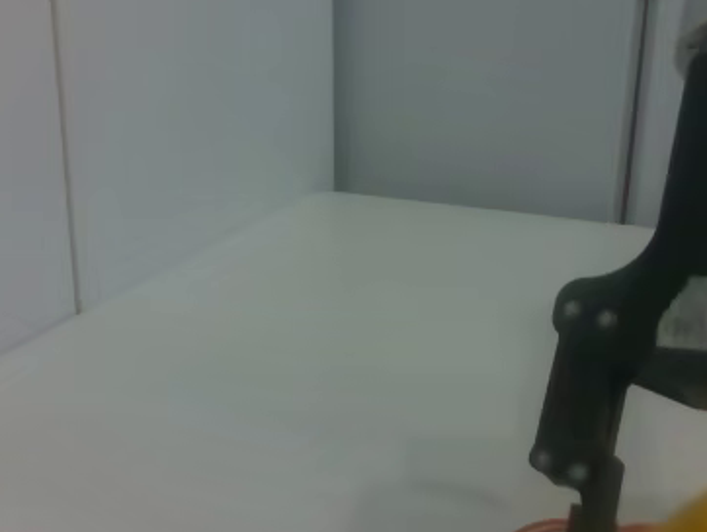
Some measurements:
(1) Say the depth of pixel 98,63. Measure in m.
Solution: Around 0.704 meters
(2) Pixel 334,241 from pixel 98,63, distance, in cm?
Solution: Around 24.7 centimeters
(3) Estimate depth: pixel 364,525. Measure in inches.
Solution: Around 19.6 inches
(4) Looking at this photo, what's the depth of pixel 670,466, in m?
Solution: Around 0.550 meters
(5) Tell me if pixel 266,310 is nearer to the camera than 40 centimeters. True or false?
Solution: False
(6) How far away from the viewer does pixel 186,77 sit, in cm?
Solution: Around 79.4 centimeters
